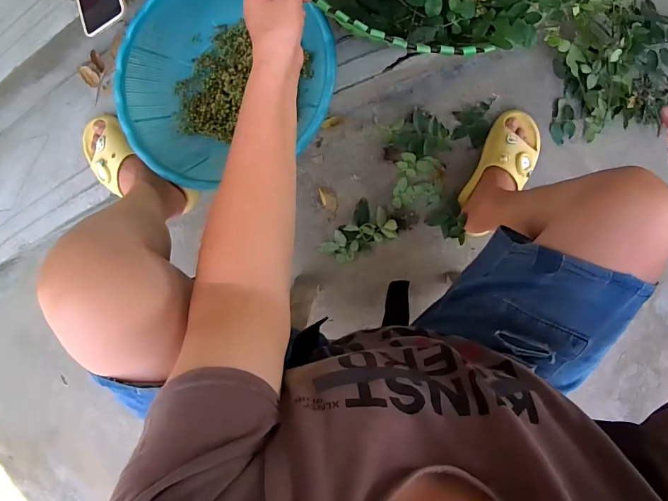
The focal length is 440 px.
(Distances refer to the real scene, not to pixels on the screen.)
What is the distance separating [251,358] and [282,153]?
187mm

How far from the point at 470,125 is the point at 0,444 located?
1.95 meters

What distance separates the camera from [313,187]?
86.9cm

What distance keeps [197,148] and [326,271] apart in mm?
363

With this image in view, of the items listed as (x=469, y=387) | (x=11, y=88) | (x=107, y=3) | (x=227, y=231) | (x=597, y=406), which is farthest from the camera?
(x=597, y=406)

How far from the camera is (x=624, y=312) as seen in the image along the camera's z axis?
14.88 inches

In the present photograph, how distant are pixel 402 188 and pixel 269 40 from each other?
0.52 meters

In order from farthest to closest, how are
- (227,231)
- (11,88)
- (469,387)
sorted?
(11,88)
(227,231)
(469,387)

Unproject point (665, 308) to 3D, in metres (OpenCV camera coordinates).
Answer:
(0.819, 0.155, 0.845)

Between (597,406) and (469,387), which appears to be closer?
(469,387)

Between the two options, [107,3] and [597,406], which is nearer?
[107,3]

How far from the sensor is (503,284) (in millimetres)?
469

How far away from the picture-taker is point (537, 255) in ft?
1.45

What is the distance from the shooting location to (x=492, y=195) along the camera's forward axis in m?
0.71

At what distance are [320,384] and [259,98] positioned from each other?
0.25 m

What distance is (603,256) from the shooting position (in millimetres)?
372

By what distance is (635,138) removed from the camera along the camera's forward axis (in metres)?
0.75

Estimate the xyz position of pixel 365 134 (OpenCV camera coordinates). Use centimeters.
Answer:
(6.1, -22.8, 83.6)

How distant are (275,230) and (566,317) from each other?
0.996 ft

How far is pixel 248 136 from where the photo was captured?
0.38 meters

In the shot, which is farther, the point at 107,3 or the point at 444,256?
the point at 444,256

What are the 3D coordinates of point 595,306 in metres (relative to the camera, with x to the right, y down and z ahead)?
(0.260, 0.059, 0.377)

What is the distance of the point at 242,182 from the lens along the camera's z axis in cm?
37.8
